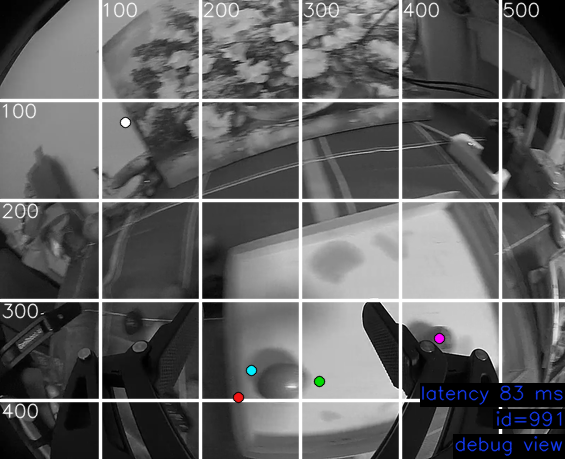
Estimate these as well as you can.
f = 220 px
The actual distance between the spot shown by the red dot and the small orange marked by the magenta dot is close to 184 mm.
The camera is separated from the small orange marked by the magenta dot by 129 mm.
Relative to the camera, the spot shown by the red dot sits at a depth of 162 mm.
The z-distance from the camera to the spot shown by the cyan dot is 190 mm.
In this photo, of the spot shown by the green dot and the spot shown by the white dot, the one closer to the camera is the spot shown by the green dot.
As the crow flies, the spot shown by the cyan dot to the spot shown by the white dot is 559 mm.
